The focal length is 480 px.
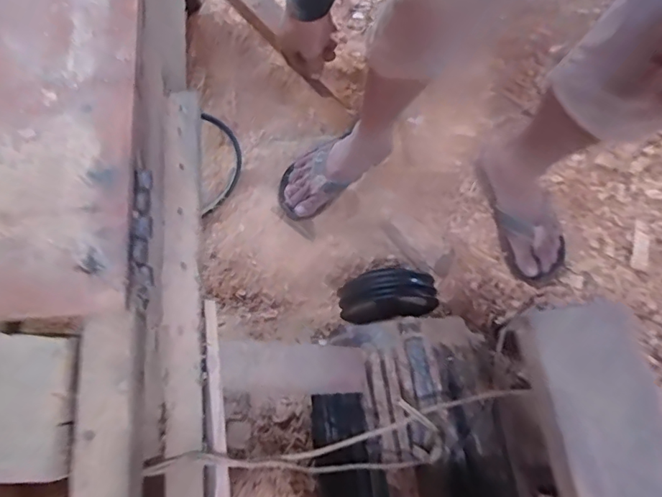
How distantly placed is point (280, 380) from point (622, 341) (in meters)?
0.327

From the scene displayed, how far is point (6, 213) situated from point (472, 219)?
30.65 inches

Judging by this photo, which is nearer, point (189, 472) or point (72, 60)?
point (72, 60)

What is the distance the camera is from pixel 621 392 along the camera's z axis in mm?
397

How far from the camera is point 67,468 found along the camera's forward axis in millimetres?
320

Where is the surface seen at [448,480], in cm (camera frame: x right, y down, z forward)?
(12.9, 26.3, 58.2)

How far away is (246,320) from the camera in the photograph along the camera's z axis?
2.899ft

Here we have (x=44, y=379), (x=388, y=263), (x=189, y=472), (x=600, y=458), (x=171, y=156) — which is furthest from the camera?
(x=388, y=263)

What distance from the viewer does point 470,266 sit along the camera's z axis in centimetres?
91.7

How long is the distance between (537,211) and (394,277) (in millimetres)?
321

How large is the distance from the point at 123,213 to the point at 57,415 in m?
0.155

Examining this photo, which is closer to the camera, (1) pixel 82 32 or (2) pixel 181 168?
(1) pixel 82 32

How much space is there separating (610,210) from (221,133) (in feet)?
2.523

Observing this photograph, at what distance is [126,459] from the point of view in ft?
1.090

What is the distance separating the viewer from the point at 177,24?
0.636 meters

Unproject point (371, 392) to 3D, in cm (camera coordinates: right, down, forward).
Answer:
(4.7, 18.1, 62.7)

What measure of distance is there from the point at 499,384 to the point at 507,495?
4.85 inches

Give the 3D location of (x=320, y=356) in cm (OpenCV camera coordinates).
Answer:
(-1.6, 13.0, 59.0)

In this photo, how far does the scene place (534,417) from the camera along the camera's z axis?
669 mm

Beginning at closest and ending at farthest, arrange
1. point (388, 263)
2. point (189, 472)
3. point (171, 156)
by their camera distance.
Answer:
point (189, 472)
point (171, 156)
point (388, 263)

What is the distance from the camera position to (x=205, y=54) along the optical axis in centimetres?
96.9

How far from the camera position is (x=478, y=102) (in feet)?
3.376

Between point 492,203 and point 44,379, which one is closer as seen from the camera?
point 44,379
